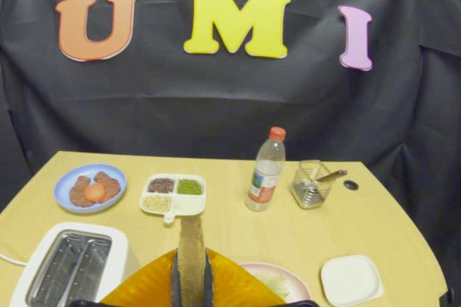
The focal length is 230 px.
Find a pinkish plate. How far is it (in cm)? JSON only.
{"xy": [297, 283], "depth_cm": 30.9}
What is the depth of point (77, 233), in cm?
25.2
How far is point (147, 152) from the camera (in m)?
0.866
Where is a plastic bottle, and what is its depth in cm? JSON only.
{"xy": [266, 170], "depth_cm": 47.4}
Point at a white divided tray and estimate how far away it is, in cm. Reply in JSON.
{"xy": [172, 196], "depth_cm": 56.4}
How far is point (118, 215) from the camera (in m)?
0.495
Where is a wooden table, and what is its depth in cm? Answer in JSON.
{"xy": [379, 231], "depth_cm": 43.4}
